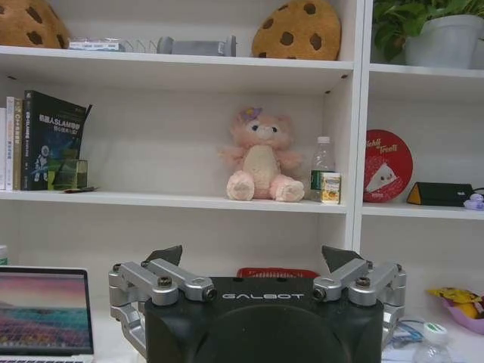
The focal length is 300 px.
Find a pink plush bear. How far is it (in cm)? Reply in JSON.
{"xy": [262, 138], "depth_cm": 83.6}
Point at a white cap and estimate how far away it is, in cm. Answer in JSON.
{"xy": [435, 334], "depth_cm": 46.3}
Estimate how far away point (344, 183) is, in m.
0.741
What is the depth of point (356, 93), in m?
0.708
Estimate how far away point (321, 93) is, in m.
0.908
